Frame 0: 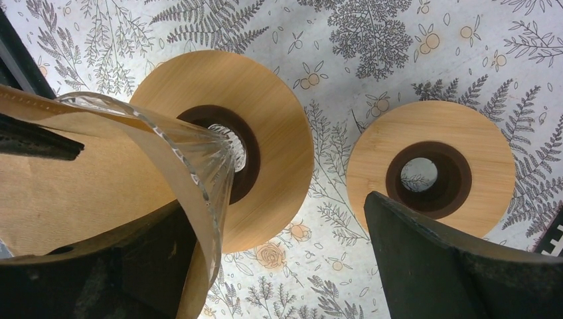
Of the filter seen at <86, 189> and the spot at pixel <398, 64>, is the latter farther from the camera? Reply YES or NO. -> YES
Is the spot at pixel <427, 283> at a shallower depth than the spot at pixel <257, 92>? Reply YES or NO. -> YES
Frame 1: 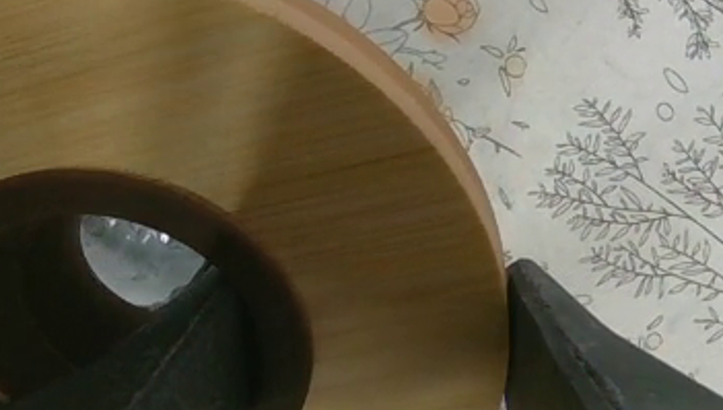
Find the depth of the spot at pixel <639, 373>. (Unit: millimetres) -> 94
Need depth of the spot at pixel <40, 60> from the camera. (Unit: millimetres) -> 113
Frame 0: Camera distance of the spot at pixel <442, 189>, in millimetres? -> 227
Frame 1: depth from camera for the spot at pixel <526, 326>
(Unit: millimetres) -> 120
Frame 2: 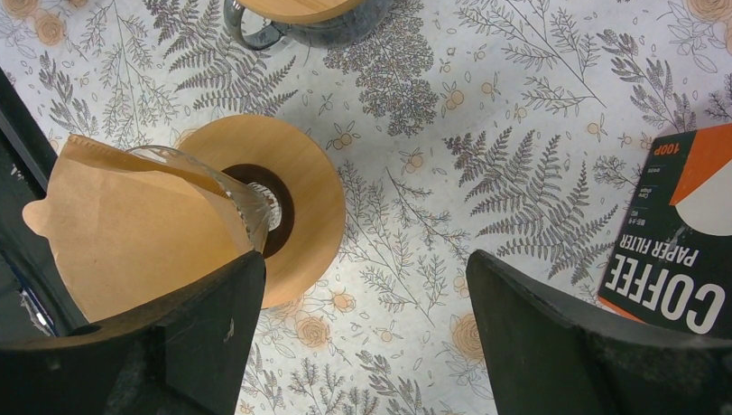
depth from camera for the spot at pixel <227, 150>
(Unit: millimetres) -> 239
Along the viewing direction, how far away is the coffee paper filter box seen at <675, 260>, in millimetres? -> 234
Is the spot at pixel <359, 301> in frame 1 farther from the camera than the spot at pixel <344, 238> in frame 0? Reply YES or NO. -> NO
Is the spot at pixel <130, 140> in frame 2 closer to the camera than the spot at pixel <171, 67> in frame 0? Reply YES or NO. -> NO
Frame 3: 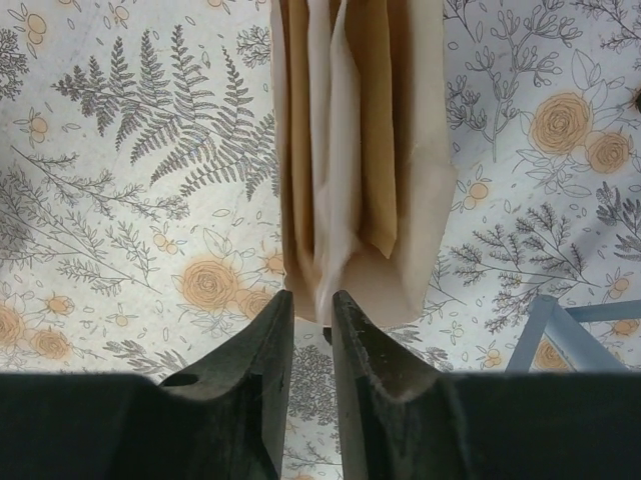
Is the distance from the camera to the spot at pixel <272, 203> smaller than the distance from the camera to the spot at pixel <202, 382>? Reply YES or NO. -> NO
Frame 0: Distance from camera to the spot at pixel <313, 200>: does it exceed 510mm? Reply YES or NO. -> NO
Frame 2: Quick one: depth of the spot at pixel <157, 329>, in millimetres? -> 76
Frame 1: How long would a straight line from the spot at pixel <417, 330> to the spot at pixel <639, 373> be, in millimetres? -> 42
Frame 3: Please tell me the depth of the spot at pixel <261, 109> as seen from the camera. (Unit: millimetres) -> 277
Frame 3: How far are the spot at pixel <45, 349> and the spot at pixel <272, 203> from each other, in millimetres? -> 222
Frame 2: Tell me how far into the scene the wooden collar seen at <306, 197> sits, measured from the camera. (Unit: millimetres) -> 236
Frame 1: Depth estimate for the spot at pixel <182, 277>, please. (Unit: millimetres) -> 322
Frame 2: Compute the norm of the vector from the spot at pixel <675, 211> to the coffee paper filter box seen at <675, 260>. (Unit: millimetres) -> 35
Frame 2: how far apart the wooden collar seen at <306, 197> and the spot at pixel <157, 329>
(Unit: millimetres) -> 163
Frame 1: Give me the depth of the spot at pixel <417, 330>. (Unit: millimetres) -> 130
